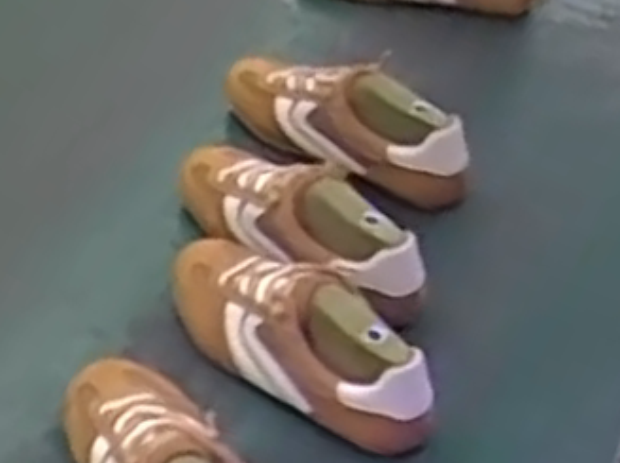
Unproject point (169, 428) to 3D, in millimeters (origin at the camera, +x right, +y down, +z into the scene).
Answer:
(-91, 128, 790)

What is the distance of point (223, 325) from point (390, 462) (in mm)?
165

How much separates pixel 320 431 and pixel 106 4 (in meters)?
0.792

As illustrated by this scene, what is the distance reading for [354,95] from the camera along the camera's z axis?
3.400 feet

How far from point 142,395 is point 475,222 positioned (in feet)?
1.171

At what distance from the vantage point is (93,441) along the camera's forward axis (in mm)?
818

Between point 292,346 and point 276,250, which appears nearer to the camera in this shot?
point 292,346

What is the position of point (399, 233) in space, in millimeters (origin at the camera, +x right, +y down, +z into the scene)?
(67, 2, 908)

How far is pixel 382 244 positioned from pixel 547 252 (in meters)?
0.211

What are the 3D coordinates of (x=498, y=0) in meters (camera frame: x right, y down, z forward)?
(0.196, -0.239, 1.271)

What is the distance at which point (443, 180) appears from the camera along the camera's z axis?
1.035m

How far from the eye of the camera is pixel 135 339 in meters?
0.947

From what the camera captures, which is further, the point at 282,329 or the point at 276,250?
the point at 276,250

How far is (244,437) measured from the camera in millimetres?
880

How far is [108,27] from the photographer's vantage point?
149.5 cm

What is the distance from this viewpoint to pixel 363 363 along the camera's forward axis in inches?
32.45

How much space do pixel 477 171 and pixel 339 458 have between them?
1.120ft

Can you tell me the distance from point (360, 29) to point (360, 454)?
0.594m

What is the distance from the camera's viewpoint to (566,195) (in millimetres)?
1099

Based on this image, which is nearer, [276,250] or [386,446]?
[386,446]

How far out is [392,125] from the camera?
40.44 inches
